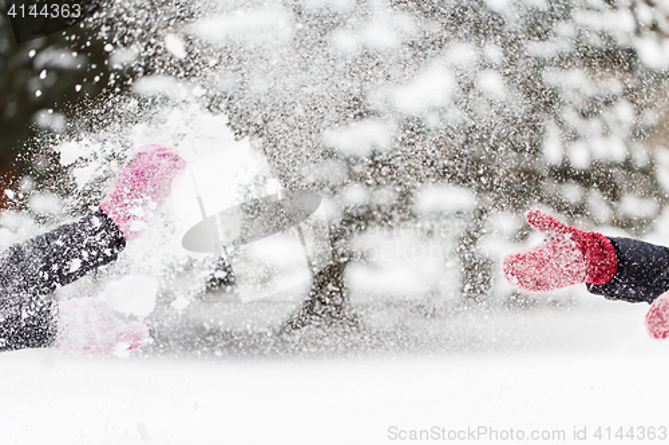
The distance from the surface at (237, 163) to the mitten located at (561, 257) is 25 in.
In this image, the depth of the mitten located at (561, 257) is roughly 44 in.
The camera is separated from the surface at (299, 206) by 42 in.
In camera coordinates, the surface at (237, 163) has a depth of 43 in.
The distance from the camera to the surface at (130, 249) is 45 in.
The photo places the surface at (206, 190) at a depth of 43 in.
